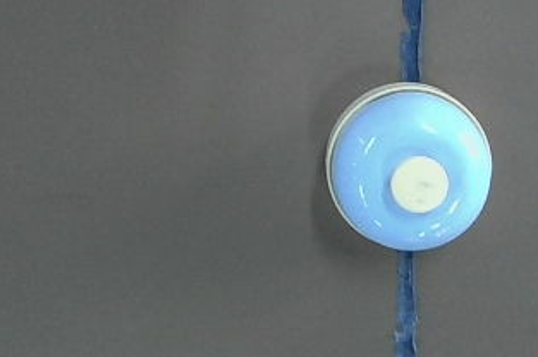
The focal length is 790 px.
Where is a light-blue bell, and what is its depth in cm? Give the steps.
Pixel: (409, 155)
Endpoints: (408, 83), (408, 249)
Size in pixels = 249 − 83 = 166 px
Physical size ≈ 6.3 cm
Distance = focal length × physical size ÷ size in pixels = 790 × 6.3 ÷ 166 = 30.0 cm
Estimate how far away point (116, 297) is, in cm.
33.0
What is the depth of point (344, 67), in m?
0.320
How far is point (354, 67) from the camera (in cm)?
32.0
